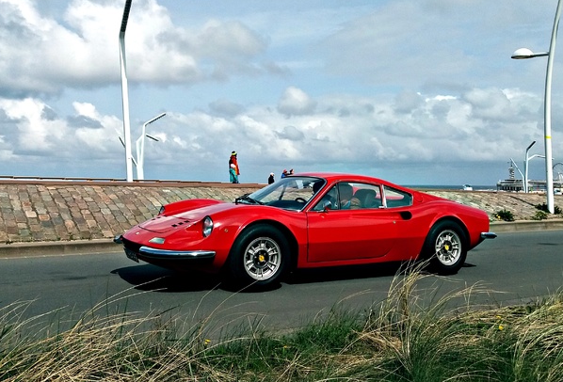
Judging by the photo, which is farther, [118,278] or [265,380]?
[118,278]

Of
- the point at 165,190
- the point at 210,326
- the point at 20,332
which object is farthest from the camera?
the point at 165,190

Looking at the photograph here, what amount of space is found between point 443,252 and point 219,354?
17.7ft

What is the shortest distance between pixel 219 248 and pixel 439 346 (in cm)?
339

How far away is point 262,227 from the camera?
7.49 metres

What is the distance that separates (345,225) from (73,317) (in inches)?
139

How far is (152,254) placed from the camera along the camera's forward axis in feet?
23.6

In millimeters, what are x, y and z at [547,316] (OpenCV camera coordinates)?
(2077, 982, 5208)

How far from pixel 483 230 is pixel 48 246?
7027 mm

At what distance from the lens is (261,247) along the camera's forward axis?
7.55 meters

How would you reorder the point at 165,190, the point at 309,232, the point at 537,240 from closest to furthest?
the point at 309,232 → the point at 537,240 → the point at 165,190

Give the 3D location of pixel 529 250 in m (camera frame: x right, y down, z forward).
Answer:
(4.52, 1.09, 12.15)

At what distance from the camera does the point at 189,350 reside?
4.02 metres

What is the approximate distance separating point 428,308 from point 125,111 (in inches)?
637

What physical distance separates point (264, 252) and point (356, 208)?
4.84 ft

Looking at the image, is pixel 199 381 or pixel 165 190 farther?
pixel 165 190

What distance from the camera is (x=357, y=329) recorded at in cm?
497

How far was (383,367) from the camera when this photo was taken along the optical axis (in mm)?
4121

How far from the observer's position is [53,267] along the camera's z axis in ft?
31.6

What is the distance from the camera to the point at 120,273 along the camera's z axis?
8828 millimetres

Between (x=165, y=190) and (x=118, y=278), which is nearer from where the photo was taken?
(x=118, y=278)

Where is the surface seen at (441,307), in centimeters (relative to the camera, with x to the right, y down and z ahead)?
(123, 89, 513)

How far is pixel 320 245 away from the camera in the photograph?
310 inches
